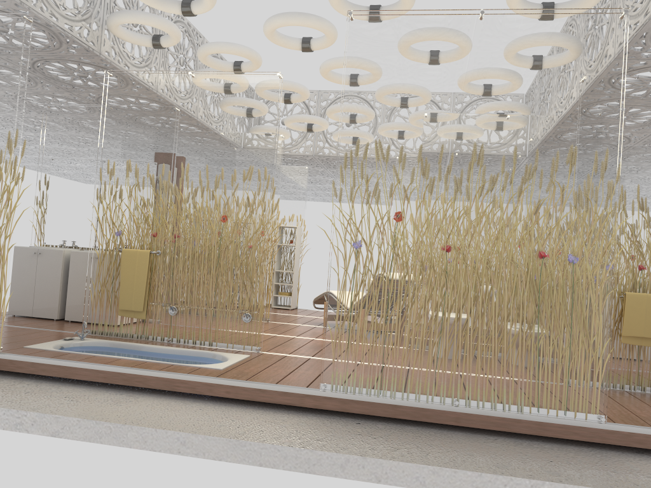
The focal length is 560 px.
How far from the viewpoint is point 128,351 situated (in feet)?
16.4

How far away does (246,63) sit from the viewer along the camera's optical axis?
6.44 m

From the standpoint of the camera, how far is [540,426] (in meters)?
3.55

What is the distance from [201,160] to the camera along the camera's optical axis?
5.35 metres

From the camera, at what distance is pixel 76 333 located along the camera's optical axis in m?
5.48

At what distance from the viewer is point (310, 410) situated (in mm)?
3929

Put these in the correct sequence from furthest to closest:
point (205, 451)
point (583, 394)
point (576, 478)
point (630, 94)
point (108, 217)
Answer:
point (108, 217) > point (630, 94) > point (583, 394) > point (205, 451) > point (576, 478)

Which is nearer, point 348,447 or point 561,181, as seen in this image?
point 348,447

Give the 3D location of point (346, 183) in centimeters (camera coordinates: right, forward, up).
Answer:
(14, 382, 41)

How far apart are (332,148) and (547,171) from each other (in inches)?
274

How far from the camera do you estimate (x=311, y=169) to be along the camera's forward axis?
1181 cm

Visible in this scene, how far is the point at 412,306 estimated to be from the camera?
3.70 m

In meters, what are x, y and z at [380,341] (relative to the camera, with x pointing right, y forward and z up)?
(0.36, 3.73, -0.65)

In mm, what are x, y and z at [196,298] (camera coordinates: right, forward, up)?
(-1209, 5293, -510)

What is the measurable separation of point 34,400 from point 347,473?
2110 millimetres

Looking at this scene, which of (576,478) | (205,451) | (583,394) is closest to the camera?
(576,478)

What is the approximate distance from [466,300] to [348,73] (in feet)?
5.64

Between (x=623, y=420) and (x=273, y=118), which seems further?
(x=273, y=118)

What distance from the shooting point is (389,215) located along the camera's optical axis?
3.76 metres

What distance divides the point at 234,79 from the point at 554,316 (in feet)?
11.6

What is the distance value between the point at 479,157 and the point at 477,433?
1.79 meters

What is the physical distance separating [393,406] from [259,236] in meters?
2.16

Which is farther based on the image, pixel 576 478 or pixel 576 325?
pixel 576 325
